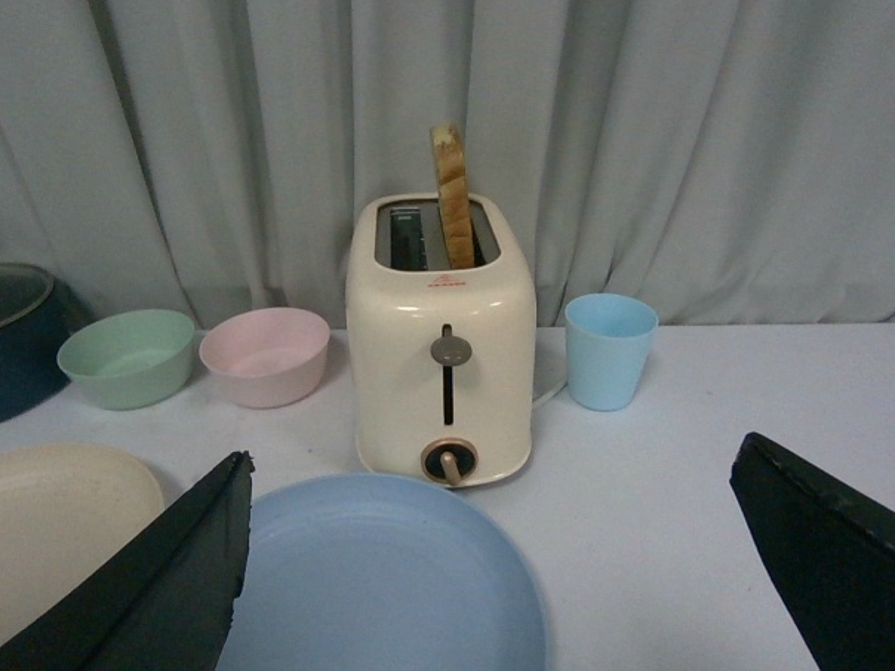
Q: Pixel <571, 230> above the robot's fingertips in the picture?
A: Yes.
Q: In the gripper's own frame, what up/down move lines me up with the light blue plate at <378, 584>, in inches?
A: The TCP, moving up or down in the gripper's frame to center on the light blue plate at <378, 584>, needs to go 10 in down.
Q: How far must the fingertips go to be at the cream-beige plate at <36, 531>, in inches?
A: The fingertips are 17 in from the cream-beige plate at <36, 531>.
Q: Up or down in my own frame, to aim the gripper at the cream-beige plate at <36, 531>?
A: In the gripper frame, the vertical direction toward the cream-beige plate at <36, 531> is down.
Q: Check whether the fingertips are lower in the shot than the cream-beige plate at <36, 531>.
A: No.
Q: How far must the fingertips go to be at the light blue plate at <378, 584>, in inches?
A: The fingertips are 12 in from the light blue plate at <378, 584>.
